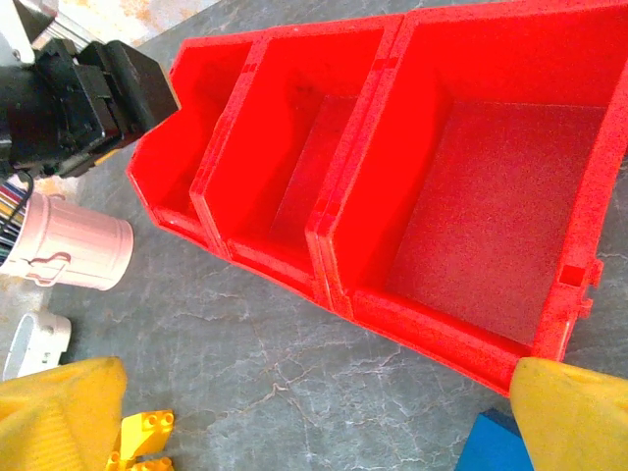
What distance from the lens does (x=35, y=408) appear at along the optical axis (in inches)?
2.60

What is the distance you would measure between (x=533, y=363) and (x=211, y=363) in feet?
0.98

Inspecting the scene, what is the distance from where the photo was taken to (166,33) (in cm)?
58.9

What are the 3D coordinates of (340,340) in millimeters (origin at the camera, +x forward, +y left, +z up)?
(271, -16, -77)

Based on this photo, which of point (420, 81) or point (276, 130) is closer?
point (420, 81)

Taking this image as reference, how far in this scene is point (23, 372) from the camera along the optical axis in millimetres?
428

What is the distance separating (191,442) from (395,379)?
0.641 ft

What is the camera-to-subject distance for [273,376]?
29.5 centimetres

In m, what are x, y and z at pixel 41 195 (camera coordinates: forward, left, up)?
(0.403, 0.293, 0.039)

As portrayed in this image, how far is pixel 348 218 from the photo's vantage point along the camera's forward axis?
0.689 ft

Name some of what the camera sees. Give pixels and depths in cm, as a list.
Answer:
- blue brick (496, 446): 17.6 cm
- yellow brick (142, 432): 31.8 cm

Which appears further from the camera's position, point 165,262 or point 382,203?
point 165,262

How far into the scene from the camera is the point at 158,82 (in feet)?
0.86

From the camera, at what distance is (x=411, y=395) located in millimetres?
234

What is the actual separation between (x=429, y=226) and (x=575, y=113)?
4.20 inches

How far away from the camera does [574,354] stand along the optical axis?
0.640ft

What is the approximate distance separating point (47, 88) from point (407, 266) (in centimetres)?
24.6

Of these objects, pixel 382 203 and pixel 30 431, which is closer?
pixel 30 431
